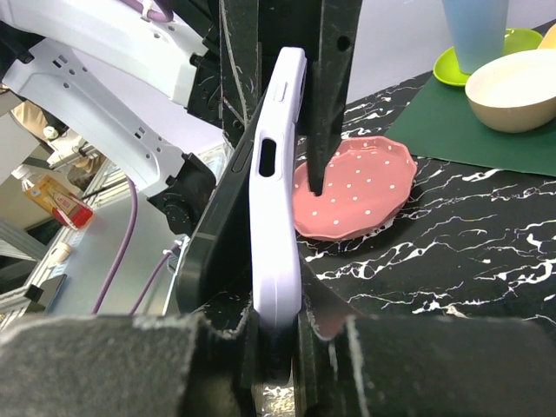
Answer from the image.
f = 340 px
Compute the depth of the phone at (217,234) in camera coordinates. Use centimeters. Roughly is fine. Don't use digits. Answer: nine centimetres
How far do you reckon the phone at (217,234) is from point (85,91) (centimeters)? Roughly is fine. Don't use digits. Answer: thirty-seven centimetres
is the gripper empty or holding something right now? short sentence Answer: It's holding a slim pale item between its fingers.
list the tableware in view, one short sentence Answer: There's a pink dotted scalloped dish, a cream bowl, a green plate and a blue cup.
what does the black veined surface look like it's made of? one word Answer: Marble
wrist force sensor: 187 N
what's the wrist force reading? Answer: 187 N
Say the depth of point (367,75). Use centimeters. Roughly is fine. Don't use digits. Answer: sixty-five centimetres
